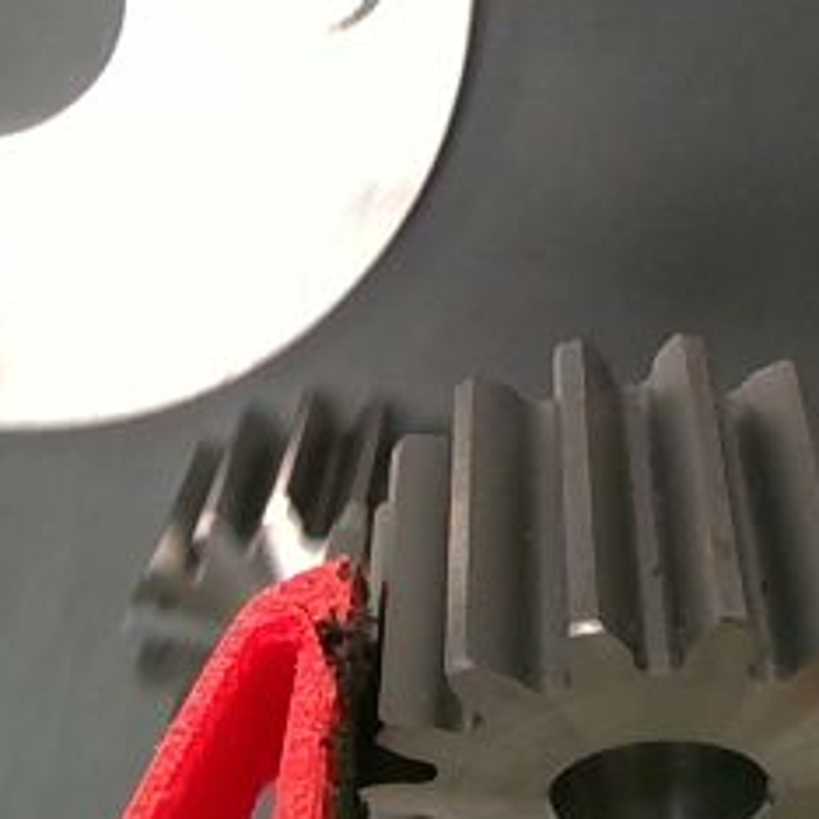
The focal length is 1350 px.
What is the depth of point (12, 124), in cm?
18.3
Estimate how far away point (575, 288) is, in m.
0.195
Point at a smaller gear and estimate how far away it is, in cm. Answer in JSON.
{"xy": [274, 505], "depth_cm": 17.9}
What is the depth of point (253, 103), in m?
0.176
